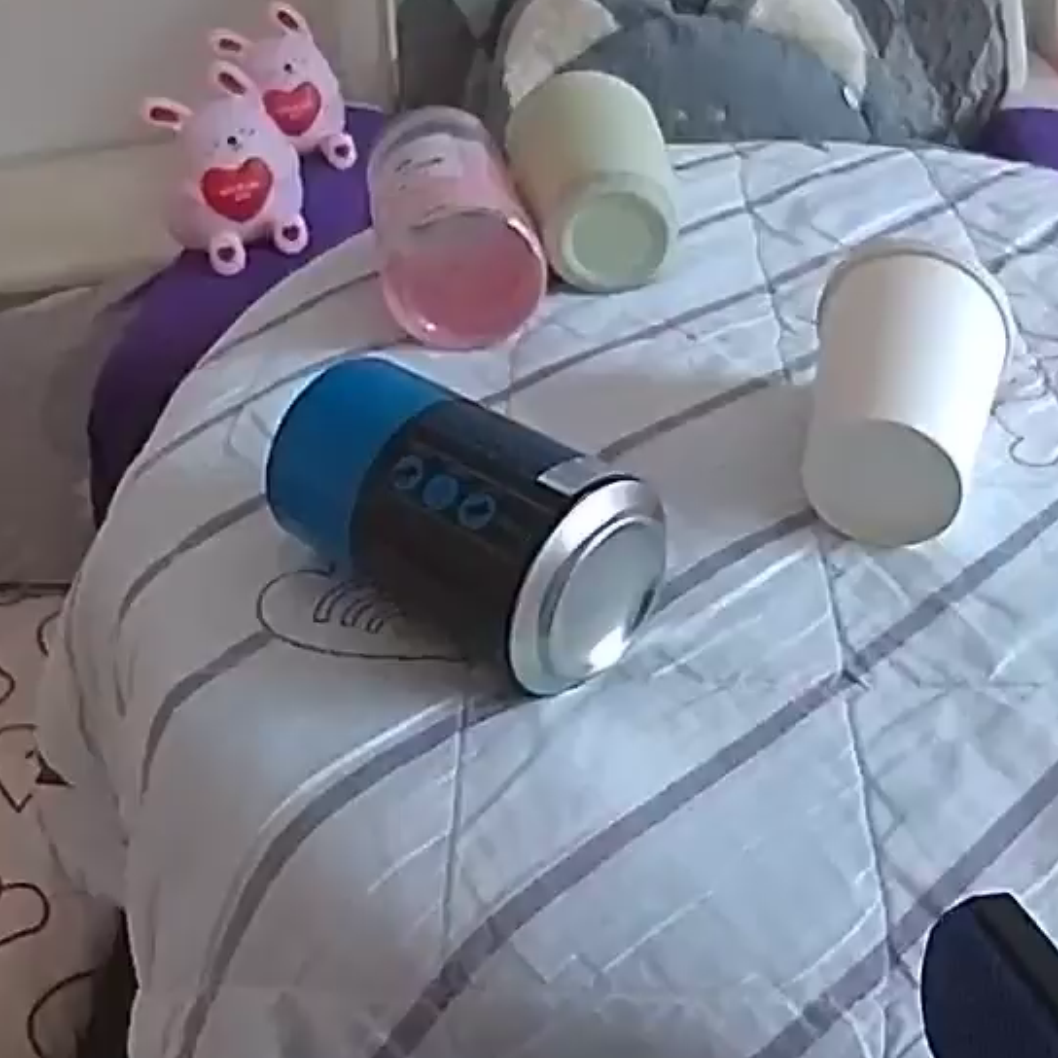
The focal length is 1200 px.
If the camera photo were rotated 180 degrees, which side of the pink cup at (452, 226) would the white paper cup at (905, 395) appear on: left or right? left
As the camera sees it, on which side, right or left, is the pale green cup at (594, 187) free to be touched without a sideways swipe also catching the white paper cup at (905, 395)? left
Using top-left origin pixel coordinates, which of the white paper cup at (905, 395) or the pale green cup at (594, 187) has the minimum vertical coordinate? the pale green cup
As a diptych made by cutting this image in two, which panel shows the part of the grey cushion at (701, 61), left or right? right
